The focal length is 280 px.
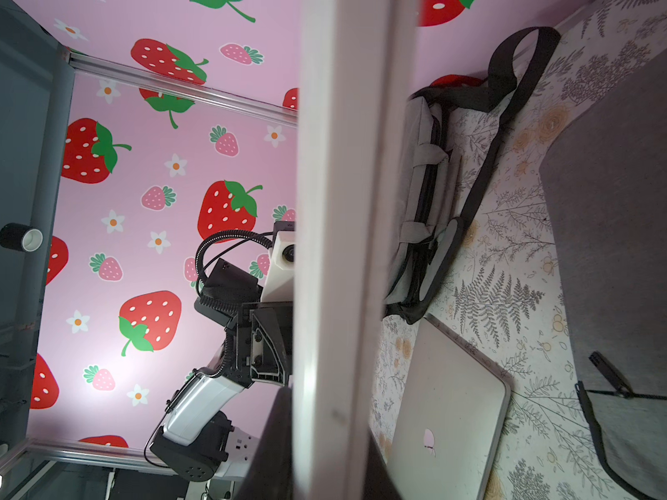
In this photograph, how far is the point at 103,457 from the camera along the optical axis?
79.5 centimetres

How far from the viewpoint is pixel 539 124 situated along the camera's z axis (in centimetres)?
37.3

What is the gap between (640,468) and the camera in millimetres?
207

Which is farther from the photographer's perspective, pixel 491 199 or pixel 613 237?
pixel 491 199

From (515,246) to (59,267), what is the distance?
42.58 inches

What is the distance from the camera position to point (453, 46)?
18.47 inches

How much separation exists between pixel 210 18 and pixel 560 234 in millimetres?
627

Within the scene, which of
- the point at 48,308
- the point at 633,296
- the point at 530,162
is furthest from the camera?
the point at 48,308

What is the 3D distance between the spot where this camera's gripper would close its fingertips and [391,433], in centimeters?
61.0

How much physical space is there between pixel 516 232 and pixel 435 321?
0.206m

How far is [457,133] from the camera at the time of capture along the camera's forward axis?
1.826 ft

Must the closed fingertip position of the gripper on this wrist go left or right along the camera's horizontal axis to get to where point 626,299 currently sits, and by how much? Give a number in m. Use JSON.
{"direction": "right", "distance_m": 0.223}

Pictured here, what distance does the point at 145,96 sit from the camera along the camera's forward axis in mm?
758

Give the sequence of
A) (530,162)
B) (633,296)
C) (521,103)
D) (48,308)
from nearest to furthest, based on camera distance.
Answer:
(633,296) → (530,162) → (521,103) → (48,308)

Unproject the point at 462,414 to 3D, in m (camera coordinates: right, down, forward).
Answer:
(0.173, 0.209, 0.397)

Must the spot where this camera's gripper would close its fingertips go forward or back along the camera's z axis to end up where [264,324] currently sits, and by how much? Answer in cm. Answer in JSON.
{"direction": "forward", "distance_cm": 14.2}

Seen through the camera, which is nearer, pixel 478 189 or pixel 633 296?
pixel 633 296

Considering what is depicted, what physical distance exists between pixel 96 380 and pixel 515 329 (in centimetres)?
105.3

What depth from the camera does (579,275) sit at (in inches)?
10.29

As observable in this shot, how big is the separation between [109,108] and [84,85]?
8.3cm

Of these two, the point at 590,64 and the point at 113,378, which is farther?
the point at 113,378

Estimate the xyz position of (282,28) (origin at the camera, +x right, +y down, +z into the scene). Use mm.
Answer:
(-93, -374, 495)

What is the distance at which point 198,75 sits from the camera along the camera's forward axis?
711mm

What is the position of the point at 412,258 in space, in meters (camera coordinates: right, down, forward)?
(0.149, 0.016, 0.549)

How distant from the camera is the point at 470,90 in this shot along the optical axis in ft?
1.626

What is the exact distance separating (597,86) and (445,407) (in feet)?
1.354

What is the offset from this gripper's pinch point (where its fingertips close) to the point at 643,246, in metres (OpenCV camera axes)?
(0.231, -0.051, 0.124)
